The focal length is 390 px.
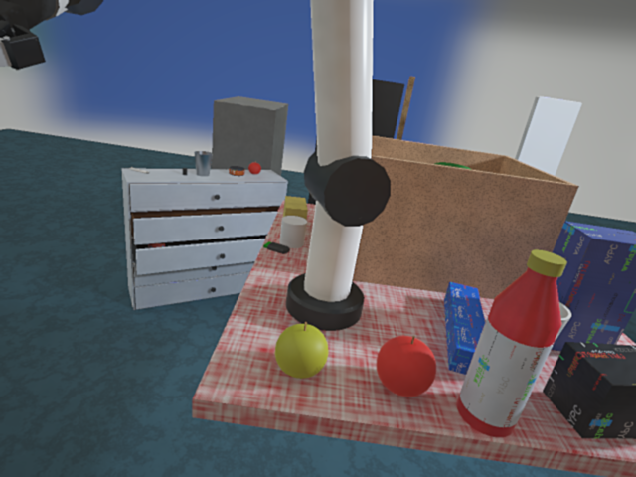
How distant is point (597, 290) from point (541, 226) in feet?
0.468

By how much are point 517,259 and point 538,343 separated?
0.337 meters

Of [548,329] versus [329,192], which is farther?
[329,192]

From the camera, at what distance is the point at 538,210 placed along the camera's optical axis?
62.6 centimetres

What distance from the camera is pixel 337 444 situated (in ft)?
4.544

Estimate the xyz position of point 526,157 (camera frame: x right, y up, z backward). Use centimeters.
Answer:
(111.3, 43.3, -206.3)

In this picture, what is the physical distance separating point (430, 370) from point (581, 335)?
293 millimetres

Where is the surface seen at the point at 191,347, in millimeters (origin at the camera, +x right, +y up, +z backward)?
(-573, -492, -1746)

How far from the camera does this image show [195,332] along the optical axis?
184.5 cm

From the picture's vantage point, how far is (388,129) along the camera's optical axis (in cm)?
187.6

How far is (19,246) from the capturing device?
2350mm

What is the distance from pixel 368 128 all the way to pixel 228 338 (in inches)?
12.34

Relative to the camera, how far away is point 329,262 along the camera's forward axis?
51.8 cm

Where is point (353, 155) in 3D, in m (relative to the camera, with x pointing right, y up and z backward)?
(0.042, 0.099, -0.460)

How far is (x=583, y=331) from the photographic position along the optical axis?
0.553 metres

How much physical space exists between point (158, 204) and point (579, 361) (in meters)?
1.720

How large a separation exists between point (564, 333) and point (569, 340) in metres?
0.015

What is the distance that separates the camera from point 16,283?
2.003m

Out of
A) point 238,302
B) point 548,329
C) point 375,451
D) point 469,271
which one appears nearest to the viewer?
point 548,329

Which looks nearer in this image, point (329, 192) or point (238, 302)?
point (329, 192)

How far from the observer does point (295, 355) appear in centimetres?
41.7

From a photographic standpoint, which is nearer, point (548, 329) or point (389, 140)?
point (548, 329)

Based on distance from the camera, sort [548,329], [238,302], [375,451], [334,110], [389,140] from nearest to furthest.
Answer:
1. [548,329]
2. [334,110]
3. [238,302]
4. [389,140]
5. [375,451]
